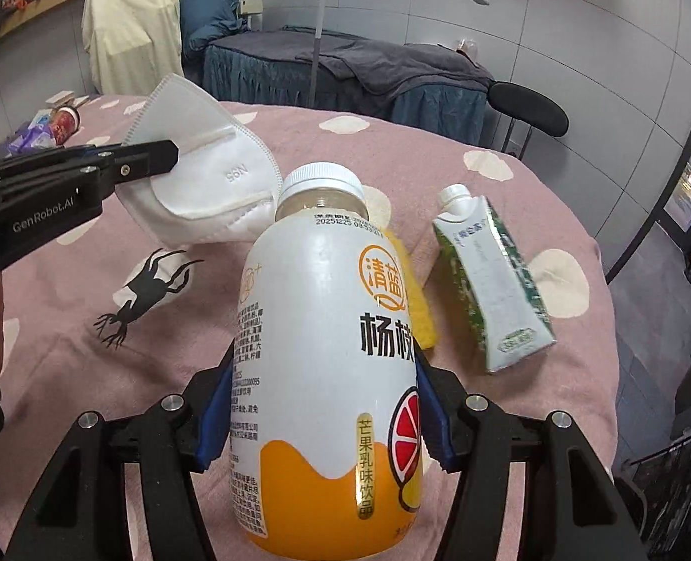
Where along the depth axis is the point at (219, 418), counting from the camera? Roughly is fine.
It's roughly 3 in from the lens.

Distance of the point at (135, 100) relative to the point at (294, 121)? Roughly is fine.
They're about 24 in apart.

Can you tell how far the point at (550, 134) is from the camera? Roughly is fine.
The point at (550, 134) sits about 33 in away.

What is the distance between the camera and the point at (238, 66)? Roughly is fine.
The depth is 44 in.

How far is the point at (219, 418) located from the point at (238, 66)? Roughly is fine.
Looks like 61 in.

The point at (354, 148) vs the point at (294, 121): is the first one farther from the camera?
No.

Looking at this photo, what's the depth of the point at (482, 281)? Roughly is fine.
Maybe 7 in.

